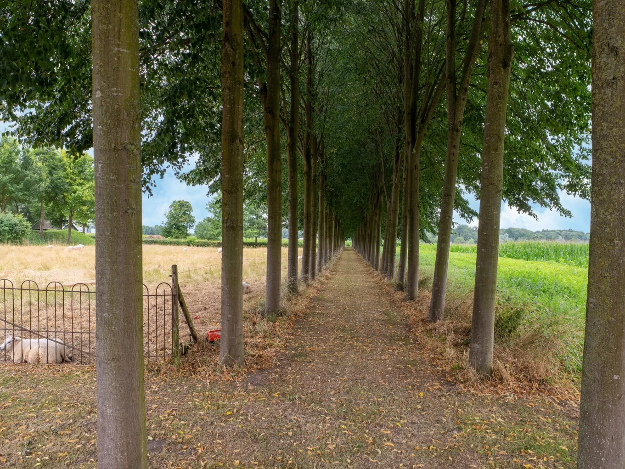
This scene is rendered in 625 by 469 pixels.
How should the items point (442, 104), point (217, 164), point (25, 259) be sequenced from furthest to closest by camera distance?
point (25, 259)
point (442, 104)
point (217, 164)

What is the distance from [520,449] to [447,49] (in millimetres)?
7913

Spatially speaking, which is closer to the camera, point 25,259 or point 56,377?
point 56,377

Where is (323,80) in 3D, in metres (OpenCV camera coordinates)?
(0.47, -6.18, 14.87)

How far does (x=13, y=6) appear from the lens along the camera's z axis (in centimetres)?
484

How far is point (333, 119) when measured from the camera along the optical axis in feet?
51.8

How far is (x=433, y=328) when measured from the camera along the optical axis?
8.13 meters

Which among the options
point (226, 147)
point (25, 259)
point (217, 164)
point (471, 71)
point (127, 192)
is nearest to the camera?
point (127, 192)

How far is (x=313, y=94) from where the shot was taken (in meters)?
11.7

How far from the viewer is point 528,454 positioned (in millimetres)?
3588

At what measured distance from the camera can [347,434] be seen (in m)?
4.09

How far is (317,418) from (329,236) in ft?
80.6

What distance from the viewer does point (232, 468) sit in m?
3.48

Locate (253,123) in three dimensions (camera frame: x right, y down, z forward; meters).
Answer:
(-1.83, -3.47, 11.69)

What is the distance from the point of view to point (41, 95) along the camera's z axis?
4.96 m

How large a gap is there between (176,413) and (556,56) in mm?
9989

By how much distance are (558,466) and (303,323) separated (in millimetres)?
6673

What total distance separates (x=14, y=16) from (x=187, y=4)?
7.60 feet

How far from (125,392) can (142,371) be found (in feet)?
0.58

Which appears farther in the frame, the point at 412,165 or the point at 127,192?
the point at 412,165

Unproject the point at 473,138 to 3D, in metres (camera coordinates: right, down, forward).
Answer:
(5.42, -3.20, 12.11)

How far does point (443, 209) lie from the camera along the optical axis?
837 centimetres
